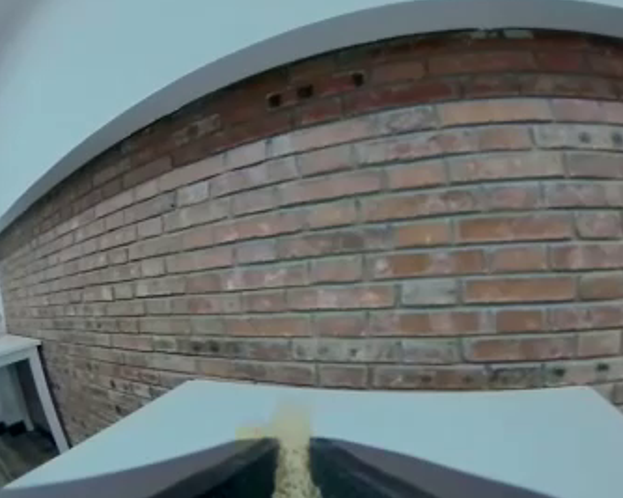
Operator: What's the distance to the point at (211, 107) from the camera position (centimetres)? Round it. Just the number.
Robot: 69
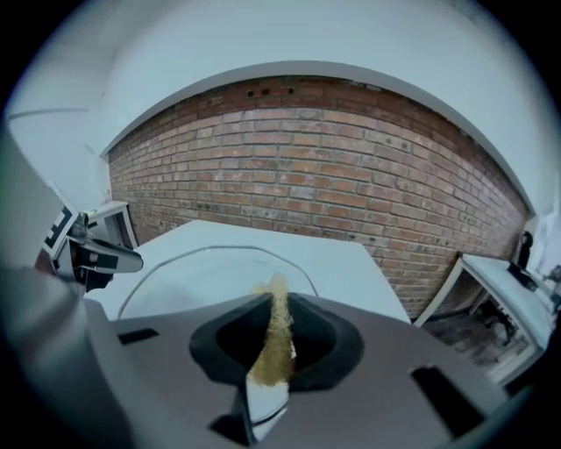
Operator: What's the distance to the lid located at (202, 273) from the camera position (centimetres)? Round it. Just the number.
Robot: 29
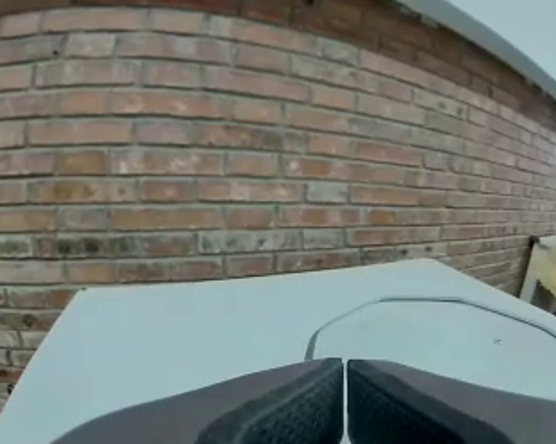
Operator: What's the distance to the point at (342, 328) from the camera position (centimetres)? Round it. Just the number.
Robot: 37
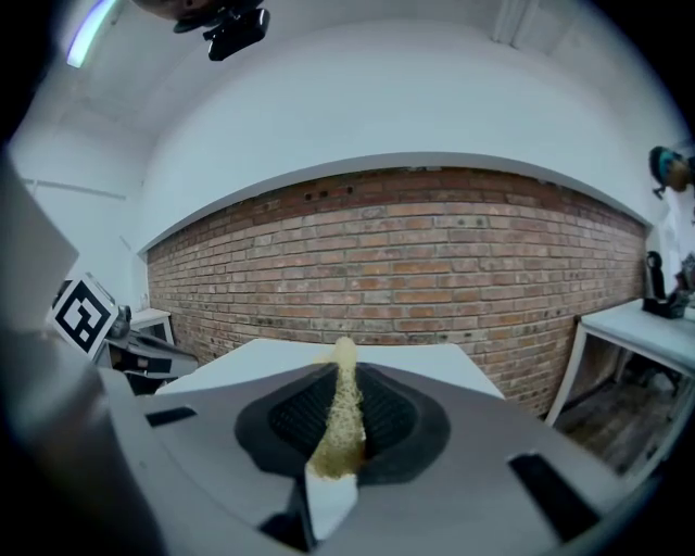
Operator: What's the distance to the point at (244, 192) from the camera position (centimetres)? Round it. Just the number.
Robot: 64
